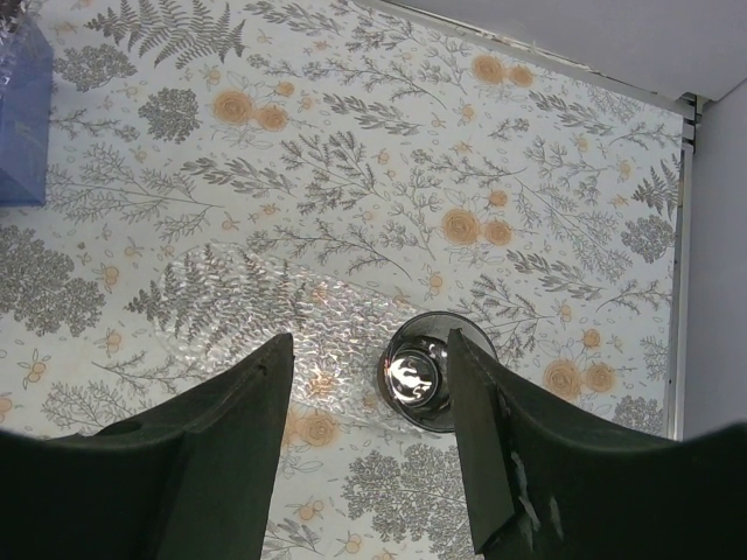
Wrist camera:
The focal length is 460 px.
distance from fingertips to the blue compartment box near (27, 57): 438 millimetres
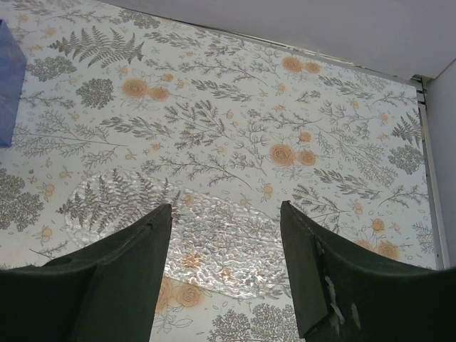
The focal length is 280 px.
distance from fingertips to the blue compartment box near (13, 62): 444 millimetres
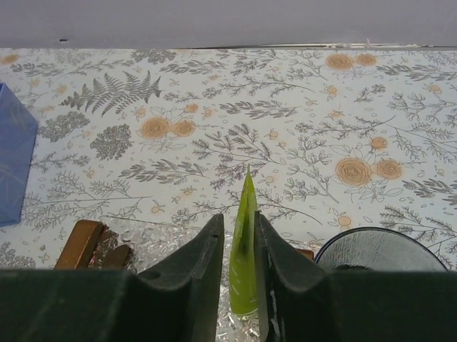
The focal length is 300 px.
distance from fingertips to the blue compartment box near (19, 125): 374 millimetres
